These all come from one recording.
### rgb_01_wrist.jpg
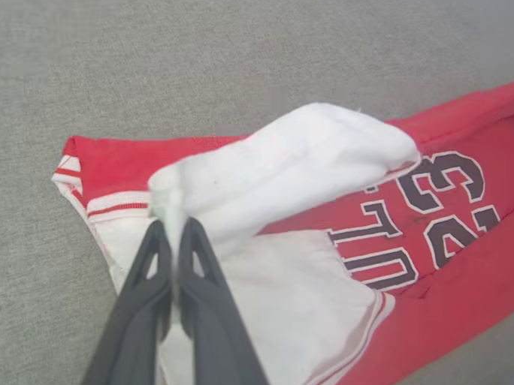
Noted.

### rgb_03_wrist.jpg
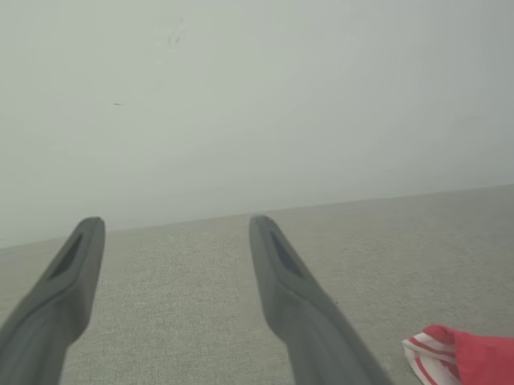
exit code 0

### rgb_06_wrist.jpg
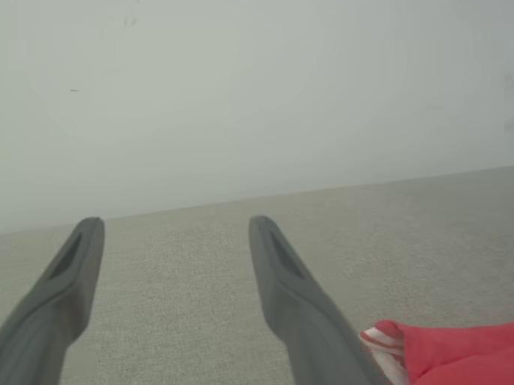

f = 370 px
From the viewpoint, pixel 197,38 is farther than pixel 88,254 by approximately 511 millimetres.
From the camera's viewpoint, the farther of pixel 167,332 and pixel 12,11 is pixel 12,11.
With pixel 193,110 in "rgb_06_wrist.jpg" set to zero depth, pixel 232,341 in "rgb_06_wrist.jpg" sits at -350 millimetres.
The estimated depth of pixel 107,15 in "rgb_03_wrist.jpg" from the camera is 561 millimetres.
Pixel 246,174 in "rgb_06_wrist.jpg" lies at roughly 712 millimetres from the camera.
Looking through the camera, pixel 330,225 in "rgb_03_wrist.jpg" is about 497 millimetres away.
